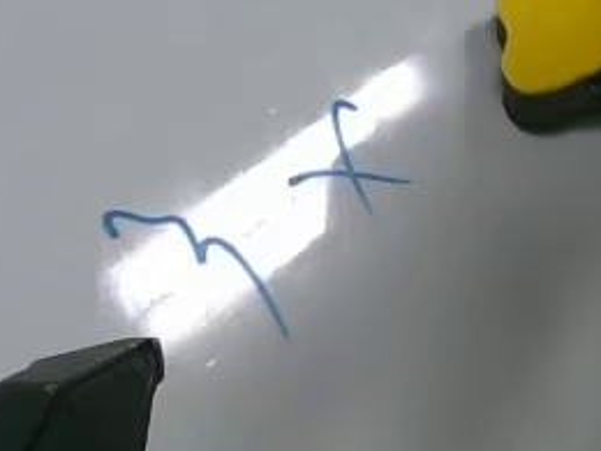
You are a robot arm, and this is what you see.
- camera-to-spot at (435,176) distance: 0.211 metres
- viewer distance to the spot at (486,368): 0.199 metres
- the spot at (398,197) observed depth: 0.207 metres
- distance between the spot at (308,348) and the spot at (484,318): 0.041 metres
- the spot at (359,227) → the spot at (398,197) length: 0.012 metres
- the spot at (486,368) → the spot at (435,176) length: 0.046 metres
